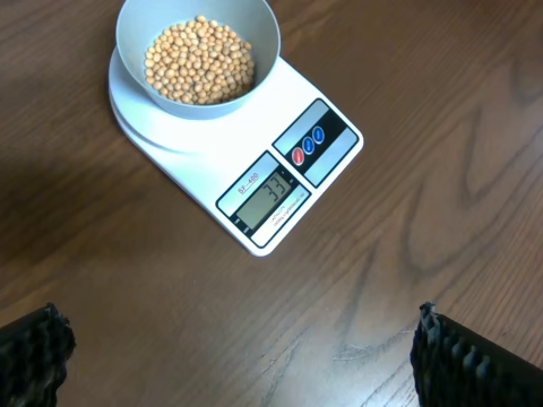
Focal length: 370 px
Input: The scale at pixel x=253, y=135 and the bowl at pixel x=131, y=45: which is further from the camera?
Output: scale
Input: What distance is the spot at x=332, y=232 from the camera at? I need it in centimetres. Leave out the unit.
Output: 33.8
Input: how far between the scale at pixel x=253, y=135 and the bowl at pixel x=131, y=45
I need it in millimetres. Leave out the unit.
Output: 120
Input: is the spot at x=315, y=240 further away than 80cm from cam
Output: no
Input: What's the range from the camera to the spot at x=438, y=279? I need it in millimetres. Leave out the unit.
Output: 347
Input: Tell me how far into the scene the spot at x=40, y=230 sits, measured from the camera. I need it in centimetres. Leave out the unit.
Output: 29.1
